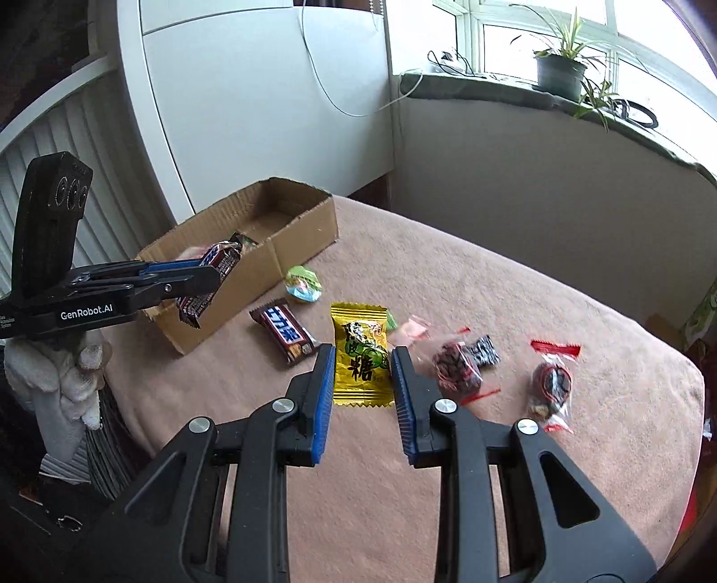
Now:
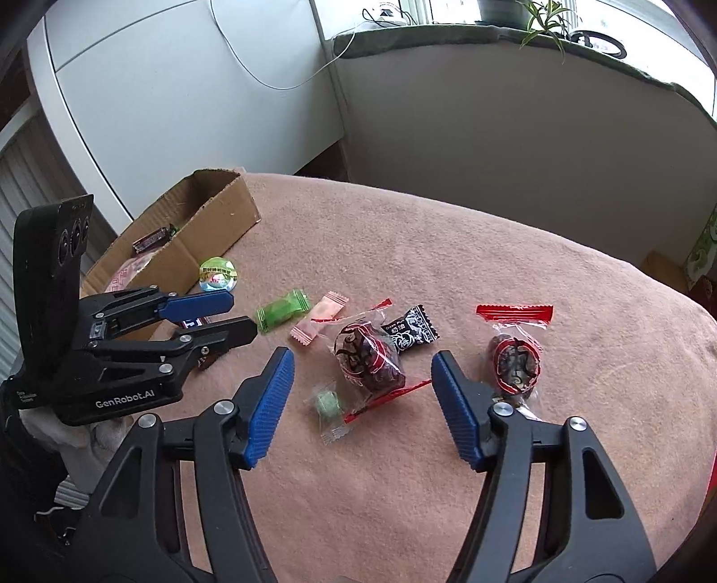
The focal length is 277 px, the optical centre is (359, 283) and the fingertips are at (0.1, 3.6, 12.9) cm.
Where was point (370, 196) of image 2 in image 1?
[440, 238]
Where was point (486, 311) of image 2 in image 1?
[537, 344]
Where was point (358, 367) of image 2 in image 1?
[455, 375]
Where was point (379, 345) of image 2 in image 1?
[469, 361]
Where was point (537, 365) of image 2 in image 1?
[569, 385]
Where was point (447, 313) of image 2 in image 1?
[505, 344]
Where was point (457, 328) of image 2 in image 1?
[511, 355]
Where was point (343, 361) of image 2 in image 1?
[442, 369]
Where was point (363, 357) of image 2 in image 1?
[459, 368]
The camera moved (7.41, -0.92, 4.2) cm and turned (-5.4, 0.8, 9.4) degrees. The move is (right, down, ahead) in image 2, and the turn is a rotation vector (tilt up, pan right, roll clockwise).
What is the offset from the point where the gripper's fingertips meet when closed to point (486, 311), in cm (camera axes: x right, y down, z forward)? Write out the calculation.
In image 1: (537, 344)
Lens distortion: too large to triangulate
Estimated depth ≈ 16.1 cm
Right of the camera ≈ 8.0 cm
Down from the camera ≈ 1.7 cm
Offset = (right, down, depth) - fingertips = (8.0, 1.7, 16.1) - (0.1, 3.6, 12.9) = (7.9, -1.9, 3.2) cm
Between the fingers? no
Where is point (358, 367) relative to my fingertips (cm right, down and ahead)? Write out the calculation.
In image 1: (455, 375)
Lens distortion: too large to triangulate
Estimated depth ≈ 14.5 cm
Right of the camera ≈ -0.1 cm
Down from the camera ≈ 4.6 cm
Offset = (right, down, depth) - fingertips = (-0.1, 4.6, 14.5) - (0.1, 3.6, 12.9) = (-0.2, 1.0, 1.6) cm
Between the fingers? maybe
